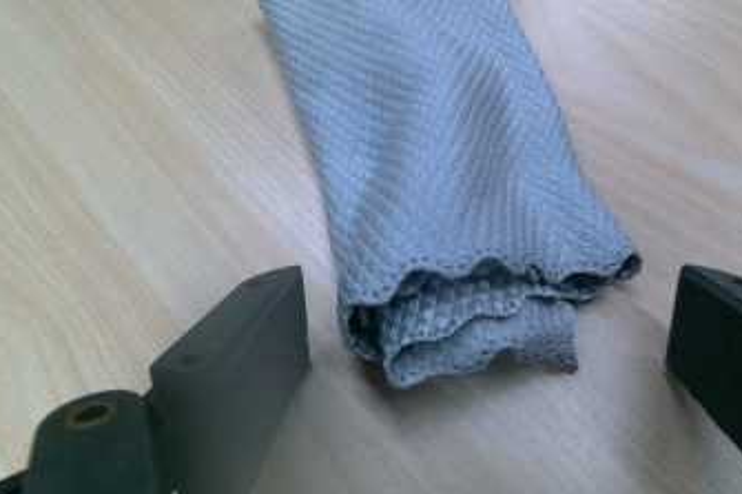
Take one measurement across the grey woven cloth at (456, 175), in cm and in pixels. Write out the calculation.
True size ≈ 6.4 cm
Edges: (327, 207), (570, 147)
Size in the image = √((570 - 327)² + (207 - 147)²) = 250 px
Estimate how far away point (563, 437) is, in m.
0.098
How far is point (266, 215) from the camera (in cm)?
12.6
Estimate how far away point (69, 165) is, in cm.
13.4
